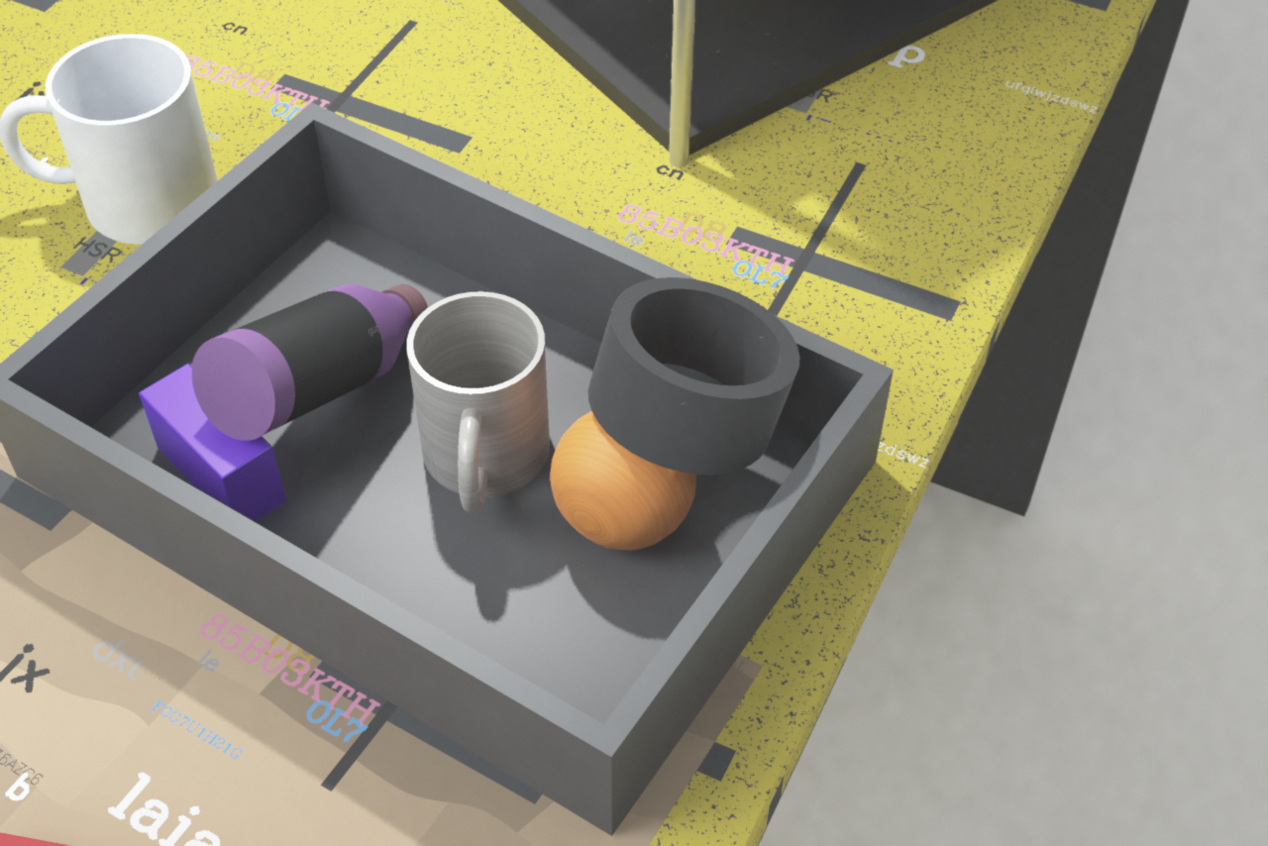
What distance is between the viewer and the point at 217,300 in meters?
0.96

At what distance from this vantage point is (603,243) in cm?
89.9

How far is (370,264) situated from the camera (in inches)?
38.90

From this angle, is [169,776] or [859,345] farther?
[859,345]

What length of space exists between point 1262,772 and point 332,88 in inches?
47.54

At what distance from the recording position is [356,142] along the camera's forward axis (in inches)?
37.52

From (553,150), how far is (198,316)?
252 mm

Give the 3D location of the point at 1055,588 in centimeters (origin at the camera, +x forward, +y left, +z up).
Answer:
(187.0, -47.3, -18.6)

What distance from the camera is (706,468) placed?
800mm

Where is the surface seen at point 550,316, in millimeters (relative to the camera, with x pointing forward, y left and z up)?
(961, 48, 61)

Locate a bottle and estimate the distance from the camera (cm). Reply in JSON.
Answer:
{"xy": [301, 357], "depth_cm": 82.9}

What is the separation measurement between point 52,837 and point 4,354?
0.31 metres

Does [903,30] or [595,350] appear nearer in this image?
[595,350]

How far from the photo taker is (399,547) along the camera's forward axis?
85.8cm

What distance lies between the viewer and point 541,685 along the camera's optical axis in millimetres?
807

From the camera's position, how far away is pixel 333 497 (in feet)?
2.88

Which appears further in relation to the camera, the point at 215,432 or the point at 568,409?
the point at 568,409

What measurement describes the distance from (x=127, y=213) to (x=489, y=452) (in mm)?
296

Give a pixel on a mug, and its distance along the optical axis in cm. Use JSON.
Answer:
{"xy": [128, 154], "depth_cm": 94.9}
